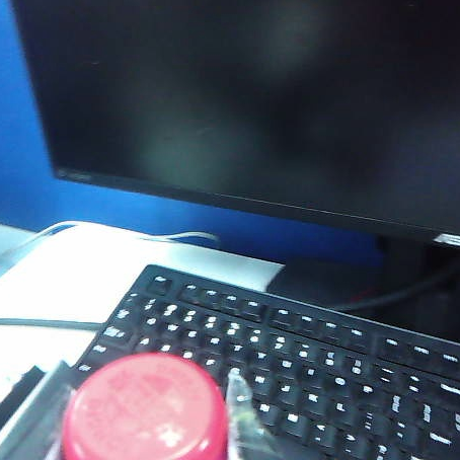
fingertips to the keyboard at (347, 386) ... 26.6 cm
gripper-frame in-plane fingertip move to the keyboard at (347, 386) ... right: 11.2 cm; down: 18.8 cm
